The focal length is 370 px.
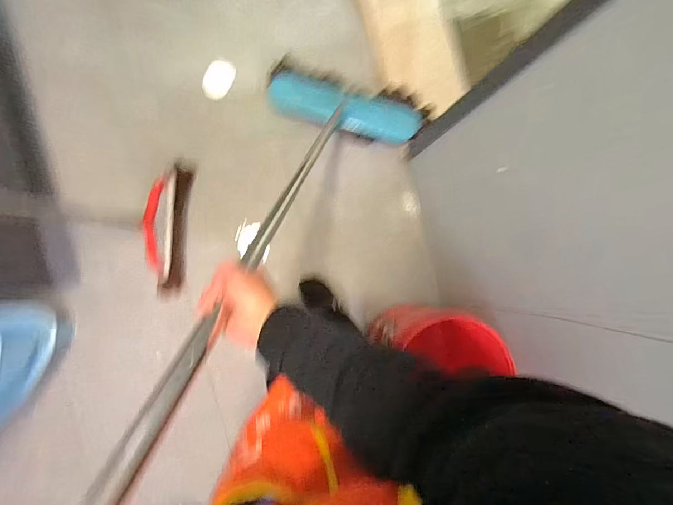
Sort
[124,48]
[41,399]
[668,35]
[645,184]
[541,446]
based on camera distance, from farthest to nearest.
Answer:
[124,48] > [41,399] > [645,184] > [668,35] > [541,446]

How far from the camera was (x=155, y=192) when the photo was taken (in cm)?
99.3

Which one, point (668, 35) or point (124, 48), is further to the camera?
point (124, 48)

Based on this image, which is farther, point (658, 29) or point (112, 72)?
point (112, 72)

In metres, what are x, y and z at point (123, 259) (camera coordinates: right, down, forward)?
(-0.672, 0.022, 1.158)

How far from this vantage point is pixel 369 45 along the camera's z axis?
3.793 feet

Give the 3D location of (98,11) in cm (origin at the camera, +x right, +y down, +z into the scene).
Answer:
(-69.8, -70.6, 107.6)

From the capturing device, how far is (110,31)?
3.574 feet

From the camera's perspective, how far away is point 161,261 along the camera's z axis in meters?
1.028

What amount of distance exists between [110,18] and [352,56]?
0.730m

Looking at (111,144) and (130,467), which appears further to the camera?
(111,144)

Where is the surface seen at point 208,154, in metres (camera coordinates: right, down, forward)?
(-0.396, -0.305, 1.135)

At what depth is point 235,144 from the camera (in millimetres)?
1156

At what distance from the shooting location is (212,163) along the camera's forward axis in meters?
1.138

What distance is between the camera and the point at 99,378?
112.9cm

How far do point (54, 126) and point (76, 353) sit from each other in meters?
0.644

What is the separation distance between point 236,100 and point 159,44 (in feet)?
0.932

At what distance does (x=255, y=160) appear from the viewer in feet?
3.822

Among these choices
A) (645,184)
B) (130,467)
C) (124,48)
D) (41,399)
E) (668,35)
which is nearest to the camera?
(130,467)

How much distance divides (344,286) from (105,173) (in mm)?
797

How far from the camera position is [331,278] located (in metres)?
1.213

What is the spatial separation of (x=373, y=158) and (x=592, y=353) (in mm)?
788

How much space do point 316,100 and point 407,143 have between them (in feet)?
1.052
